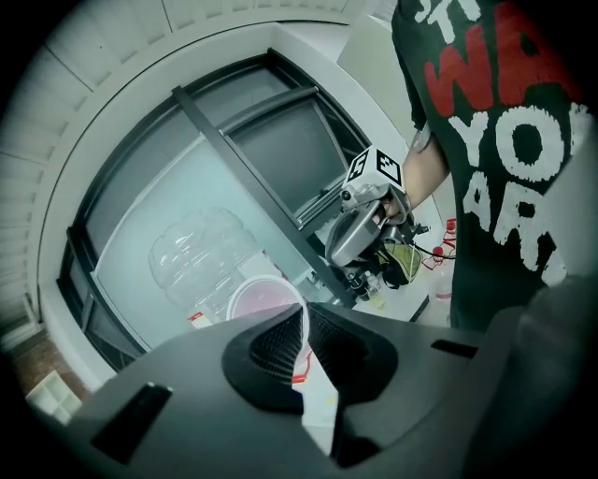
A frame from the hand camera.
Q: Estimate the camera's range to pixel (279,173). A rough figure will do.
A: around 96cm
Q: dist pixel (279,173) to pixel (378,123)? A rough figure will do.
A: around 82cm
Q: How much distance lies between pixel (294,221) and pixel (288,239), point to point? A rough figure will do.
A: around 11cm
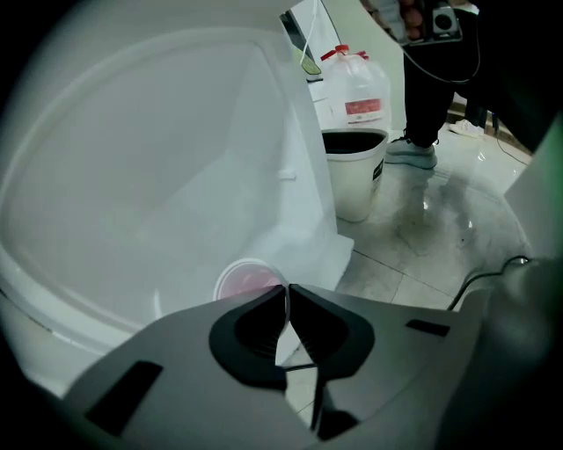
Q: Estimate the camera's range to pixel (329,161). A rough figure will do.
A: around 25cm
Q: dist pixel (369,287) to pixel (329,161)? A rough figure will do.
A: around 30cm
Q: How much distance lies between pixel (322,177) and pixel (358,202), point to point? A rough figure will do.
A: around 17cm
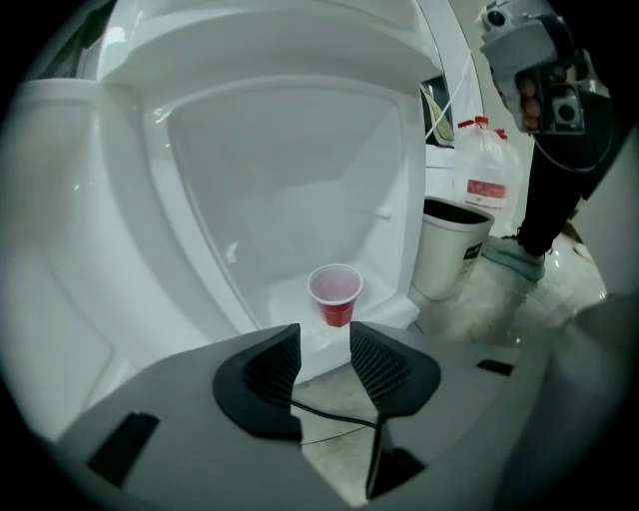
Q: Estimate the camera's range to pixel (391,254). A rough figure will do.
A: around 26cm
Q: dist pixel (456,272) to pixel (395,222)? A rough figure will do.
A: around 21cm
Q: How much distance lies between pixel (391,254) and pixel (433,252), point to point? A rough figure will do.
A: around 12cm
